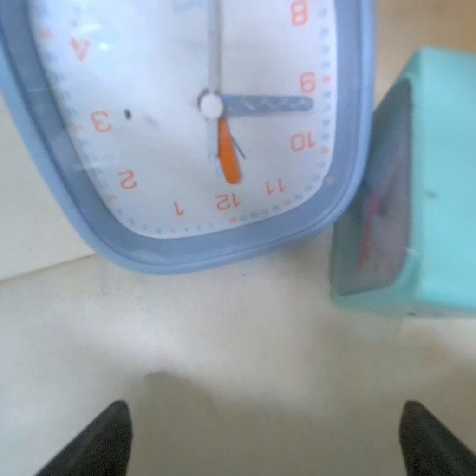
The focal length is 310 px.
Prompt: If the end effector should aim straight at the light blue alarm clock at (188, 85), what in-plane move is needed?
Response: You'd go 23 millimetres to the left and 86 millimetres up.

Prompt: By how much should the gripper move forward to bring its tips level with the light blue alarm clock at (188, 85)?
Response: Close to 34 millimetres.

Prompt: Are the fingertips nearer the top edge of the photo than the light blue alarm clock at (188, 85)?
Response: No.

